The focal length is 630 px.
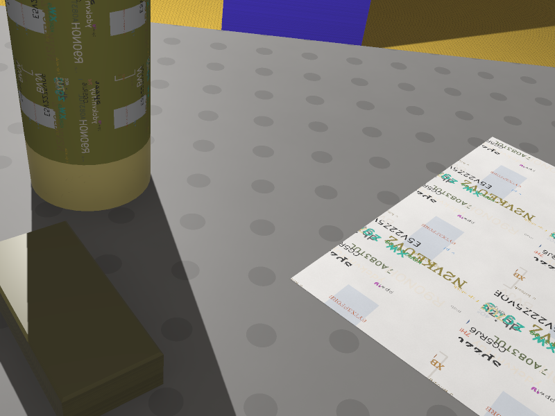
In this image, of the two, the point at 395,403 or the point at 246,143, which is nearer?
the point at 395,403

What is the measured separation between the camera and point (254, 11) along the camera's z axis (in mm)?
2594

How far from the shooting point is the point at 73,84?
0.39 meters

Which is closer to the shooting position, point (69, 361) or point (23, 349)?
point (69, 361)

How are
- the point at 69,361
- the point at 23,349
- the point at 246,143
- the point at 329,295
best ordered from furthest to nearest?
the point at 246,143, the point at 329,295, the point at 23,349, the point at 69,361

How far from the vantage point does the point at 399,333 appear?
39.7cm

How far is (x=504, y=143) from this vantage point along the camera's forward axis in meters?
0.60

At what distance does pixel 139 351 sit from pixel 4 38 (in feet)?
1.50

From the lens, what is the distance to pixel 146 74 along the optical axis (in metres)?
0.42

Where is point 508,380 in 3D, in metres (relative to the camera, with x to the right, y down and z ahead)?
(0.138, 0.103, 0.379)

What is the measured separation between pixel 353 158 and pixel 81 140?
237 mm

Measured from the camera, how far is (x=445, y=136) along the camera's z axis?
60.2 cm

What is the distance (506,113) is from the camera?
0.66 meters

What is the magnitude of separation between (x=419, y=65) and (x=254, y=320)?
441 mm

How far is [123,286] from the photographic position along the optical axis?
15.77 inches

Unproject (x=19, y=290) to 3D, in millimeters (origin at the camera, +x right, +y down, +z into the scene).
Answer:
(-142, 46, 351)

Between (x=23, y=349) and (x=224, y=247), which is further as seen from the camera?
(x=224, y=247)

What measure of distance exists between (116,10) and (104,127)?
0.256ft

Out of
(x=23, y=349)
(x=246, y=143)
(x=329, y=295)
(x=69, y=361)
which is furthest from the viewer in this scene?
(x=246, y=143)

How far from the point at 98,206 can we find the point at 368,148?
0.24 m

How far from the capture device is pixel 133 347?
0.33m

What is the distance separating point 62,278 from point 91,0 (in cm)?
16.0

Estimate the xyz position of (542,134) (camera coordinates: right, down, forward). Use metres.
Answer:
(0.263, -0.073, 0.629)
